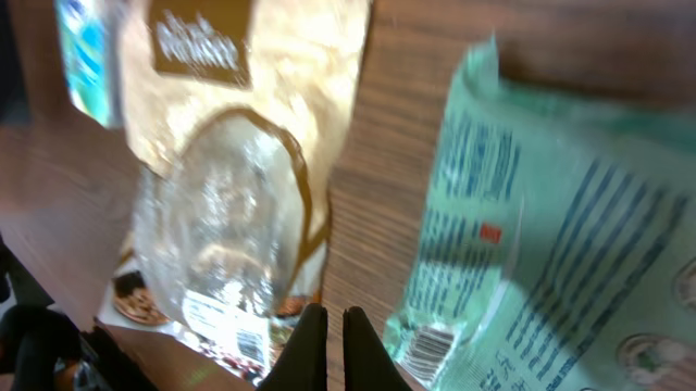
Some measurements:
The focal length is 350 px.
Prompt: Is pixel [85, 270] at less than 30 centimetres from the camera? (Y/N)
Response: N

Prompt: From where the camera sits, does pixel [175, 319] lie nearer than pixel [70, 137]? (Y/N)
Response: Y

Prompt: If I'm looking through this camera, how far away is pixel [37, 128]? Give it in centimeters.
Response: 37.2

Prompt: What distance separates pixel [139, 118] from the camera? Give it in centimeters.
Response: 18.0

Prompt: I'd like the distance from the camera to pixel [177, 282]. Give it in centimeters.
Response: 18.4

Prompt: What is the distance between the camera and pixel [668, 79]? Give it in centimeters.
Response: 8.6

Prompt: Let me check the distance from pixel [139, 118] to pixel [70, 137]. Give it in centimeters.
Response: 20.9

